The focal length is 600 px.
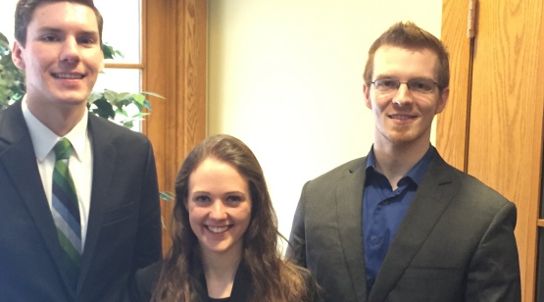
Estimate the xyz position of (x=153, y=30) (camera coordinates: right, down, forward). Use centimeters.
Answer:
(-54, -55, 272)

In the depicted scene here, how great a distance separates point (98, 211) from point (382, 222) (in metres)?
0.63

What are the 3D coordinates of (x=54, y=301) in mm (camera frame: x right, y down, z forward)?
(-472, 326, 1284)

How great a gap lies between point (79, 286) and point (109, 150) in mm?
318

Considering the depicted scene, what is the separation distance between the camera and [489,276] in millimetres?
1206

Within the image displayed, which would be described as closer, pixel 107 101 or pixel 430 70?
pixel 430 70

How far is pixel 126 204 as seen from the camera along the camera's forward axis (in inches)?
55.5

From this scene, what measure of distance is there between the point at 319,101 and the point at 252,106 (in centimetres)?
43

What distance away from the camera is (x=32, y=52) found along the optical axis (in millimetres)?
1279

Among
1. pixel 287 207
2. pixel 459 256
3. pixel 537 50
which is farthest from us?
pixel 287 207

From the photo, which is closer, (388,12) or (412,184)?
(412,184)

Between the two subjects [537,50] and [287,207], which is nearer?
[537,50]

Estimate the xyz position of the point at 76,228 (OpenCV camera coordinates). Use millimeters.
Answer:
(-433, 173, 1319)

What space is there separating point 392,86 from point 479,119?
1.72 feet

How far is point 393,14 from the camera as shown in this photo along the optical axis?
1.97m

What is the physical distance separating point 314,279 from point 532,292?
68 cm

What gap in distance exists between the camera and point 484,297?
1.20m

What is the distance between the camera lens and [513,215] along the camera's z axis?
1.25m

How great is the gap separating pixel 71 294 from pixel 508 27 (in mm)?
1303

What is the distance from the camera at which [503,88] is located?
1.67m

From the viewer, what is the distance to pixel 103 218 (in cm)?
135

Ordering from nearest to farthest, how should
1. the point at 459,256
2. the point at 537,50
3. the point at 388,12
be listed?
the point at 459,256
the point at 537,50
the point at 388,12

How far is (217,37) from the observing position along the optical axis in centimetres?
277
